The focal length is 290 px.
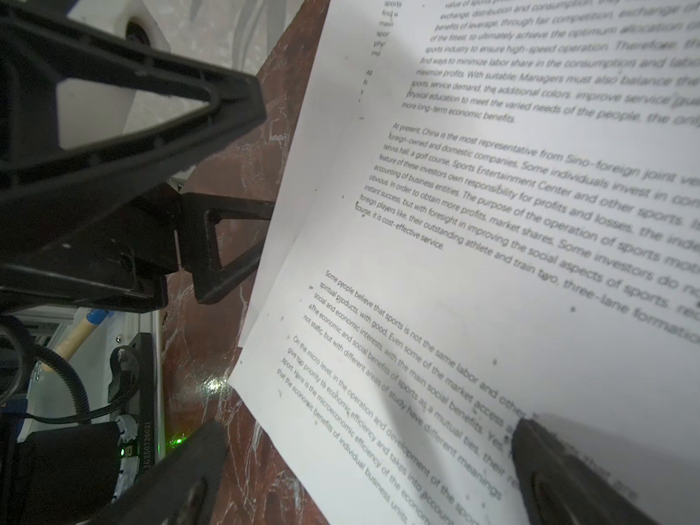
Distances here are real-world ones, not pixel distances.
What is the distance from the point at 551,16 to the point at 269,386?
0.211 meters

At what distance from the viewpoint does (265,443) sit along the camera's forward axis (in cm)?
16.7

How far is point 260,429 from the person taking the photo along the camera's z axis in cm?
17.2

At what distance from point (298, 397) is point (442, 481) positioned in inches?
3.19

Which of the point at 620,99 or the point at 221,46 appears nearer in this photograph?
the point at 620,99

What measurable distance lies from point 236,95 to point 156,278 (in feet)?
0.376

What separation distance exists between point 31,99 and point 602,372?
171 mm

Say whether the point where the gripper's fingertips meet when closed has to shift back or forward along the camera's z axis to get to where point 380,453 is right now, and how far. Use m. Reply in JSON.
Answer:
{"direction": "forward", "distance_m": 0.028}

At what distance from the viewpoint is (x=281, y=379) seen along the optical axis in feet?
0.556

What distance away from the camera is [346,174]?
17.1cm

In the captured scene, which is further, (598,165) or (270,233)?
(270,233)

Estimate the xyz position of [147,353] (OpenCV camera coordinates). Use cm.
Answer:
(-18.1, 7.6, 27.6)

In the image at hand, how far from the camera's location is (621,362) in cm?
7.9

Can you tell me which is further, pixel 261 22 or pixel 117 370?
pixel 261 22

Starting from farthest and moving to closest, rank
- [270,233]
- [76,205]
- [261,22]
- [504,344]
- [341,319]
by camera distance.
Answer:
1. [261,22]
2. [270,233]
3. [341,319]
4. [504,344]
5. [76,205]

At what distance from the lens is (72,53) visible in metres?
0.085

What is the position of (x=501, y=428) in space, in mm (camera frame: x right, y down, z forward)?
(51, 52, 95)

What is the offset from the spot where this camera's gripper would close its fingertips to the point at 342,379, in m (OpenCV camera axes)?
(-0.007, 0.001, 0.048)

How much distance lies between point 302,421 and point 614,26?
0.199 meters

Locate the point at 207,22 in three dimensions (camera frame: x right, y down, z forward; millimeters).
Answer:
(-146, -233, 317)

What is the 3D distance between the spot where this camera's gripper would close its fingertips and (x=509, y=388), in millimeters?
51

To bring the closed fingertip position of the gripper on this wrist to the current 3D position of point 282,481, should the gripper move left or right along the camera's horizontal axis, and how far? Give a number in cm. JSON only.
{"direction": "left", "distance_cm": 3.8}

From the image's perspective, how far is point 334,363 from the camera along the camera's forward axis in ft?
0.483

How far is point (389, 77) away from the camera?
0.165 metres

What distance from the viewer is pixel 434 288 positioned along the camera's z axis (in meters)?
0.121

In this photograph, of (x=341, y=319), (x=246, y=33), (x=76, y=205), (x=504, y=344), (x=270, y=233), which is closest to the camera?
(x=76, y=205)

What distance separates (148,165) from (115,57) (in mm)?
32
